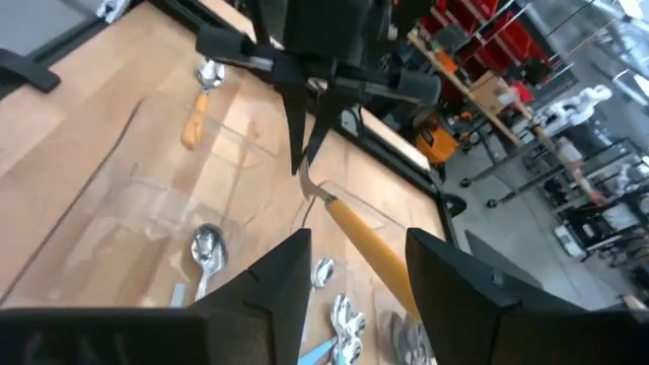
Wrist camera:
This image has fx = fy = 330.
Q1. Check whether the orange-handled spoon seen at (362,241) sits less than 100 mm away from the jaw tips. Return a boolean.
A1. true

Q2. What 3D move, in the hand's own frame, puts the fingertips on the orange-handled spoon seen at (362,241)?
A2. right 7 mm, down 31 mm and forward 50 mm

